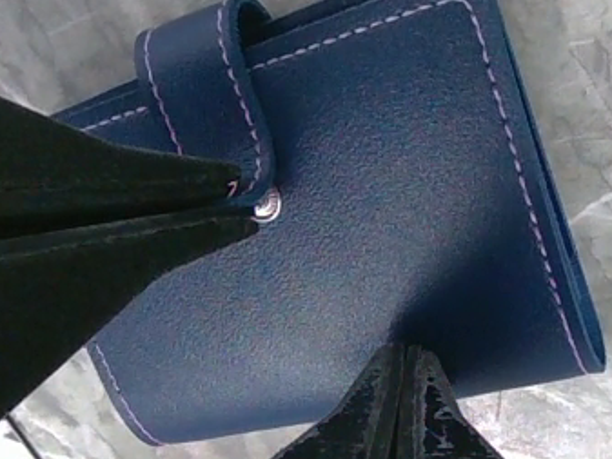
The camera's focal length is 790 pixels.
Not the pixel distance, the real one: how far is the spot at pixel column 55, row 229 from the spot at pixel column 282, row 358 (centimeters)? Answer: 6.1 centimeters
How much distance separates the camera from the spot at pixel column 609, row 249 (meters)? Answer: 0.138 meters
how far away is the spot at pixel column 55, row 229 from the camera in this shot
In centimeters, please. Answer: 10.9 centimeters
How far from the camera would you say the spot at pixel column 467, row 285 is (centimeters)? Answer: 13.6 centimeters
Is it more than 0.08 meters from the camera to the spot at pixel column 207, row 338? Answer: yes
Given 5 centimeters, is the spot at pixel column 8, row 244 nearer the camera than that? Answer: no
